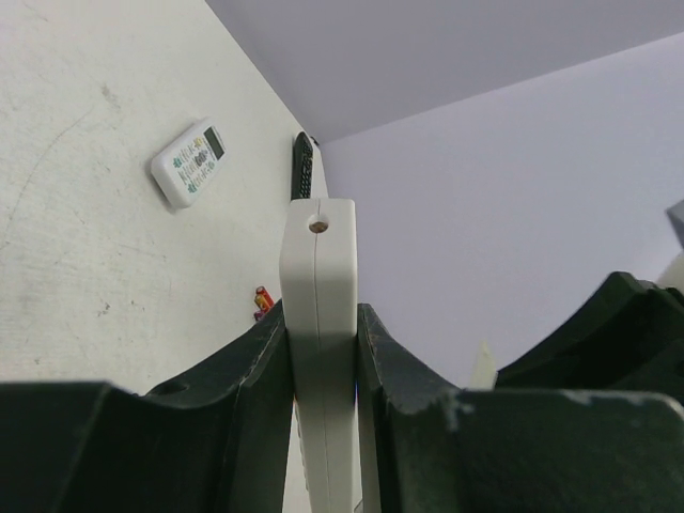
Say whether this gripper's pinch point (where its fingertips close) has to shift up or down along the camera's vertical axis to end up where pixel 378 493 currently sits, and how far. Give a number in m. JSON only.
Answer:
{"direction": "down", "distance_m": 0.021}

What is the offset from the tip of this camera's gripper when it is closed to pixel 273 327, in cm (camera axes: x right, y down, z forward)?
(-1.3, 0.1, -3.7)

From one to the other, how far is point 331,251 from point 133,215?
0.899 feet

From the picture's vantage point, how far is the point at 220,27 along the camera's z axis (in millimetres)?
583

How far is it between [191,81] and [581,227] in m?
0.729

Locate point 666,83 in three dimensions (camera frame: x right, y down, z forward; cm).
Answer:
(63.9, -34.7, 81.2)

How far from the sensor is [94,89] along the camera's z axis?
1.042ft

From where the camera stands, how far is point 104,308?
0.277 m

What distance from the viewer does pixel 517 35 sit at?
77.6 cm

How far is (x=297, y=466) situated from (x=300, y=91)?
66.6cm

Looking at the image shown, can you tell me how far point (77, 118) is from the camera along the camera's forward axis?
11.59 inches

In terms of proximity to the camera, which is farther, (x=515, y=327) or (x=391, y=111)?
(x=391, y=111)

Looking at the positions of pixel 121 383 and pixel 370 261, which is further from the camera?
pixel 370 261

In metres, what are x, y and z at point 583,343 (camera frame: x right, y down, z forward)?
(0.138, 0.047, 0.237)

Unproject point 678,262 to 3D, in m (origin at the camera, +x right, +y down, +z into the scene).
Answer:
(0.185, 0.001, 0.227)

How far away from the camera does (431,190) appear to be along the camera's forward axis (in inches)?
35.92

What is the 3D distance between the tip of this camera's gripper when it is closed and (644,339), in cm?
18.5

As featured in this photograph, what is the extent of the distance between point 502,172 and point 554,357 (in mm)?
708

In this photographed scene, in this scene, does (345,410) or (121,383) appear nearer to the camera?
(345,410)

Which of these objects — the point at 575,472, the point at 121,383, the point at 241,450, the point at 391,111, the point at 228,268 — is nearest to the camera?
the point at 575,472

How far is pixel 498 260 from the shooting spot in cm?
83.8

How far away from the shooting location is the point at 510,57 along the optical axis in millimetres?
832

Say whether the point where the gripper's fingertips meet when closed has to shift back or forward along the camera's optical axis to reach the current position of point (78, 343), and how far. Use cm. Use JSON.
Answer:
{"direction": "forward", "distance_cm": 10.4}

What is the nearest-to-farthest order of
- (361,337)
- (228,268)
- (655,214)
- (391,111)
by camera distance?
(361,337), (228,268), (655,214), (391,111)

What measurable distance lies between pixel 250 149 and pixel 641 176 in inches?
28.66

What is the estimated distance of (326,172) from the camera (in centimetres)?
100.3

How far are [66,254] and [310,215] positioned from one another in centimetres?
21.8
